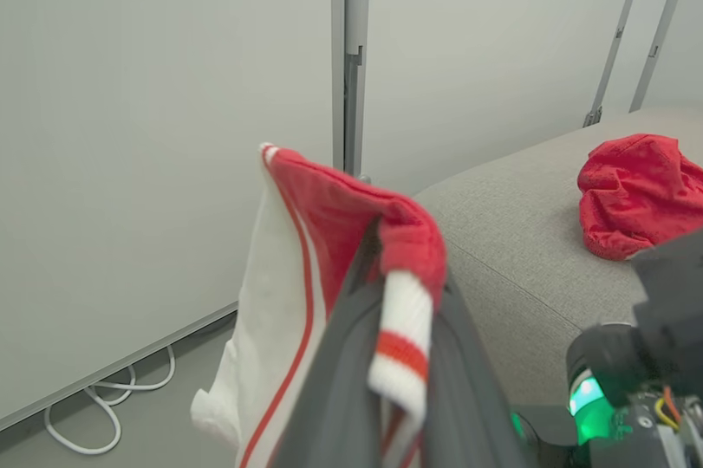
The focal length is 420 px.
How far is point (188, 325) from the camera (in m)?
0.706
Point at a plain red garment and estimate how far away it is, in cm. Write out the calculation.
Pixel: (649, 200)
Edge pixels: (580, 214), (698, 166)
Apparent span = sqrt((698 - 580)^2 + (214 - 166)^2) = 127 px
Physical span ≈ 15.2 cm
Depth = focal length * physical span / apparent span = 420 * 15.2 / 127 = 50.3 cm
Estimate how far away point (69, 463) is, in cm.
57.4
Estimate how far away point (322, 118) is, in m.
0.740
